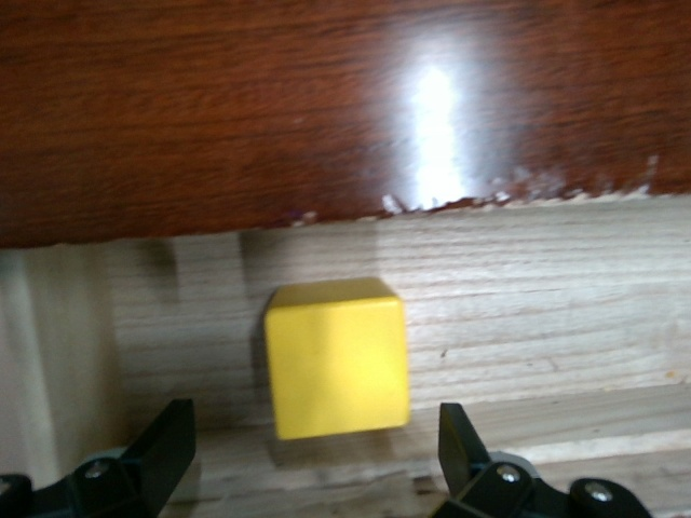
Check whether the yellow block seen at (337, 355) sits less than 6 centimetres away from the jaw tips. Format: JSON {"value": true}
